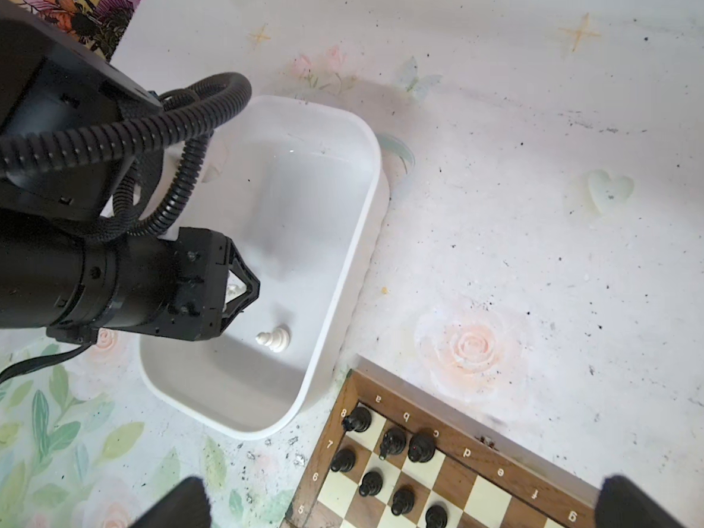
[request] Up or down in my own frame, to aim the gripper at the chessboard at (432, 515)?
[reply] down
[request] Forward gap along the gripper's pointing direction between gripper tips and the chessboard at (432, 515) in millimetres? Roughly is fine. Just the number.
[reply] 118
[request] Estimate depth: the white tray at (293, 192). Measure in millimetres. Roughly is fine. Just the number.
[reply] 386
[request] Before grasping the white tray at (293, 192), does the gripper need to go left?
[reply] yes
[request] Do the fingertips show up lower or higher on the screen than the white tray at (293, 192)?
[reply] lower
